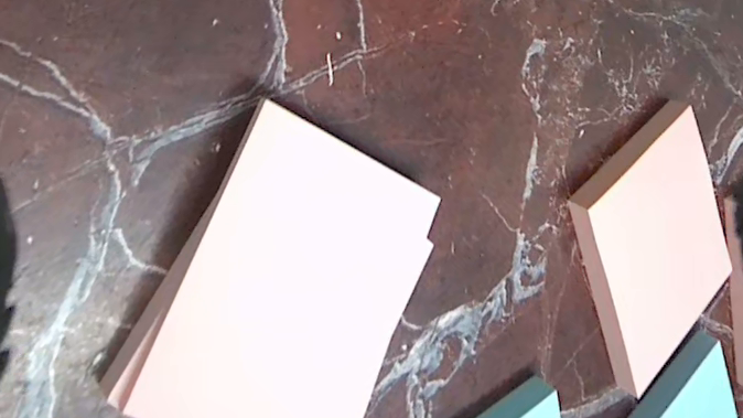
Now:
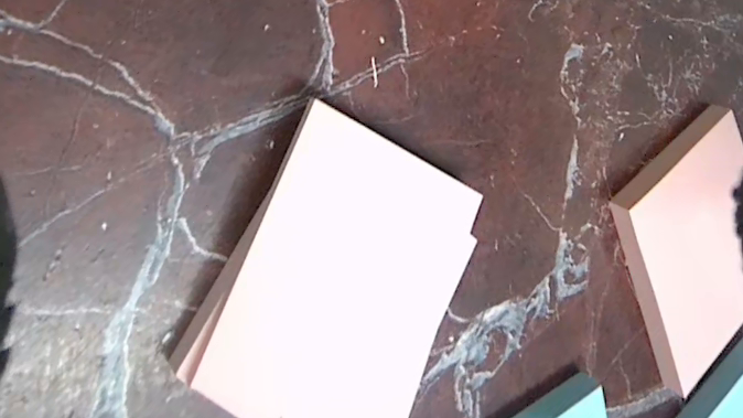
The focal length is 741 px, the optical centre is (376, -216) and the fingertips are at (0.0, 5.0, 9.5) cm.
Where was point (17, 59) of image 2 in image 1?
out of view
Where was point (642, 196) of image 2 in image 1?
[600, 194]
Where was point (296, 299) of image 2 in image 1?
[241, 312]
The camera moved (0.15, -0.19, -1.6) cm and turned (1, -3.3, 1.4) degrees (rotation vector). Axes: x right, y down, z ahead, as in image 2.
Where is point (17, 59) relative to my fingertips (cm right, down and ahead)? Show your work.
In image 1: out of view, so can't triangulate
Depth by eye ≈ 20.1 cm
Right of the camera ≈ -9.8 cm
Down from the camera ≈ 7.0 cm
Offset = (right, down, depth) - fingertips = (-9.8, 7.0, 20.1) - (0.0, 5.0, 9.5) = (-9.8, 2.0, 10.6) cm
Would closing now pinch that exact spot? no
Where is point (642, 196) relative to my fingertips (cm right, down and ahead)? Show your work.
In image 1: (600, 194)
Lens distortion: small
Corrected for the turn = (600, 194) rotated by (-1, 3.3, -1.4) degrees = (660, 213)
Parallax in x = 660 - 642 = 18 px
Pixels from centre = 660 - 376 = 284 px
Depth = (focal length × move right - pixels from centre × move ahead) / parallax = (741 × 0.15 - 284 × (-1.6)) / 18 = (111.15 - (-454.4)) / 18 = 565.55 / 18 = 31.4 cm
Right of the camera ≈ 11.3 cm
Down from the camera ≈ 16.4 cm
Offset = (right, down, depth) - fingertips = (11.3, 16.4, 31.4) - (0.0, 5.0, 9.5) = (11.3, 11.4, 21.9) cm
Would closing now pinch that exact spot? no
